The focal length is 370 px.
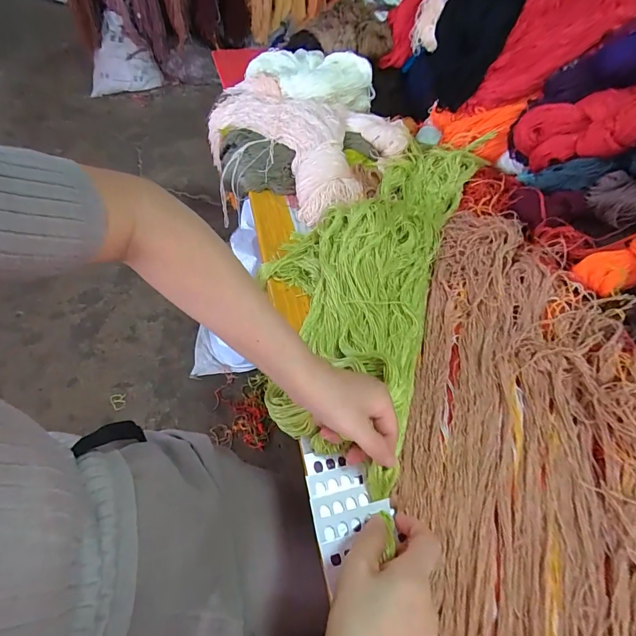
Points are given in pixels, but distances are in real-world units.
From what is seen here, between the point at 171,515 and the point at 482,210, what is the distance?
568mm

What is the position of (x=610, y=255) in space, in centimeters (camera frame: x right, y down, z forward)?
(32.2, -7.4, 44.1)

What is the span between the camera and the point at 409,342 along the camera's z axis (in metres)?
0.47

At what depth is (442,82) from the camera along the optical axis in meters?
0.68

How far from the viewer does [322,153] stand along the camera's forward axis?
611 millimetres

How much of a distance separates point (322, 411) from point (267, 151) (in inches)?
19.91

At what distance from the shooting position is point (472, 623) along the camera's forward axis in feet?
1.13

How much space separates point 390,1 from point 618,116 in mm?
690

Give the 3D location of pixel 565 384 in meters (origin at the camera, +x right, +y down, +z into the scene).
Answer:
(0.258, 0.066, 0.430)

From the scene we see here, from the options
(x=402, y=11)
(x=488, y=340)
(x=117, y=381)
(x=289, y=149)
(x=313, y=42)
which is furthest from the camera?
(x=117, y=381)

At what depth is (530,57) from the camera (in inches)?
22.43

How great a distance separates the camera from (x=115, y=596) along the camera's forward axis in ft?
1.02

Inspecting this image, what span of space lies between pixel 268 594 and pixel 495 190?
0.60 metres

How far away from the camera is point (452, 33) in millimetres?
637

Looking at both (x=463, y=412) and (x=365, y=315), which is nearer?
(x=463, y=412)

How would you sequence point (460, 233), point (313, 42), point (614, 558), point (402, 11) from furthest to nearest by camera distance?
point (313, 42)
point (402, 11)
point (460, 233)
point (614, 558)

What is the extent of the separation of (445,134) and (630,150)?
0.969 ft

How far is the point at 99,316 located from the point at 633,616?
1297 mm

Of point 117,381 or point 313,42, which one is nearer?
point 313,42

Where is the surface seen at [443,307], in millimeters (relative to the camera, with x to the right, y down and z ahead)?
(160, -18, 502)

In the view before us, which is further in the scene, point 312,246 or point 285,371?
point 312,246

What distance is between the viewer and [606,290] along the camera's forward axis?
44.0 cm

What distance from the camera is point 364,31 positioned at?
2.512 feet
